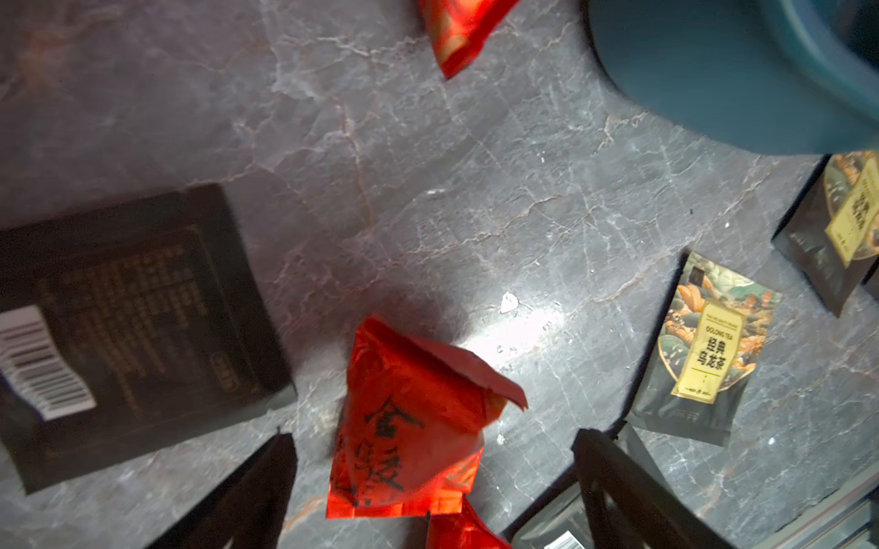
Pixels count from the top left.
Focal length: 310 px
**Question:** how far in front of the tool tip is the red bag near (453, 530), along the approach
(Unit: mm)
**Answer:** That'd be 6 mm.

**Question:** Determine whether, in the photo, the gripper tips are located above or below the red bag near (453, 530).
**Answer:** The gripper tips appear above the red bag near (453, 530) in the photo.

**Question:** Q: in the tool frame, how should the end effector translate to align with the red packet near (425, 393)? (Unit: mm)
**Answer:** Correction is 3 mm left and 23 mm up.

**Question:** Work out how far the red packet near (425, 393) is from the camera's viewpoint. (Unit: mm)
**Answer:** 83 mm or so.

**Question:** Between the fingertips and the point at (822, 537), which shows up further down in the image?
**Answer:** In the image, the point at (822, 537) appears further down.

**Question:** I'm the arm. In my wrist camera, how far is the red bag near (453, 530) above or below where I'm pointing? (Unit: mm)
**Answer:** I'd say 58 mm down.

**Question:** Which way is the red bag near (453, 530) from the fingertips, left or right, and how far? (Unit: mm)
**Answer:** 7 mm right, more or less.

